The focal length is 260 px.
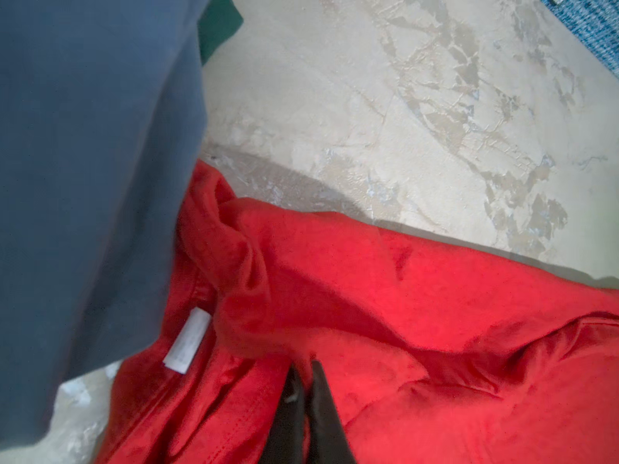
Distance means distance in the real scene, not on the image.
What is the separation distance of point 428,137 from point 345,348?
0.157 m

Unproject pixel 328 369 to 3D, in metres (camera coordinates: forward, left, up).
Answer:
(0.141, -0.010, -0.069)

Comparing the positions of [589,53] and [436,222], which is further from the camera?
[589,53]

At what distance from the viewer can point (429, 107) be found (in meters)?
0.199

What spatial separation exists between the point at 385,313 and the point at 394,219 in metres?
0.061

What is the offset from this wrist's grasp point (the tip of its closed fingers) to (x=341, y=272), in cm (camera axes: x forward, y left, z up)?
(5.5, -2.0, 2.7)

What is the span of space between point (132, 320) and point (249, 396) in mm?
70

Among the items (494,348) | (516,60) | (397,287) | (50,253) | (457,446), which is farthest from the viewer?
(516,60)

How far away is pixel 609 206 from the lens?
0.307 m

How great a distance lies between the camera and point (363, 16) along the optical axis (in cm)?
17.6

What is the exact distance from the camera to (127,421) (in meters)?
0.110

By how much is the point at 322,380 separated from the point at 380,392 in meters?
0.110

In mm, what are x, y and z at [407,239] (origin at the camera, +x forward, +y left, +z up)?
(182, -69, -4)

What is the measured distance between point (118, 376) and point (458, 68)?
29.7 centimetres

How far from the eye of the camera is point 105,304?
0.084 m

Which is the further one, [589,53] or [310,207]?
[589,53]

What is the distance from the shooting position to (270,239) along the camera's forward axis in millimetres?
132

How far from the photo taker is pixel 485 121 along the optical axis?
0.736 feet

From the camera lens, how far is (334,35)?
16.8 centimetres

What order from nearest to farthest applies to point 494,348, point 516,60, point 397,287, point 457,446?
1. point 397,287
2. point 457,446
3. point 494,348
4. point 516,60

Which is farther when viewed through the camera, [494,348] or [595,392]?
[595,392]

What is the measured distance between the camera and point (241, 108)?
145 mm

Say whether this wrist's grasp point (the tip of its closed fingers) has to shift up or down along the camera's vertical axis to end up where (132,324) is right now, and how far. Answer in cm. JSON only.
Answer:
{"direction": "up", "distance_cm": 1.8}

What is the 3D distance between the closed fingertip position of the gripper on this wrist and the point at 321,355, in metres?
0.043

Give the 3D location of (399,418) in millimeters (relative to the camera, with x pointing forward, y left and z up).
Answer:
(172, -58, -113)

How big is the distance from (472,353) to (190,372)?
8.18 inches

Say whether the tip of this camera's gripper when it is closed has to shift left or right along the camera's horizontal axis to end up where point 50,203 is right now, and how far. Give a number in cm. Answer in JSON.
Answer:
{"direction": "left", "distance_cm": 5.6}
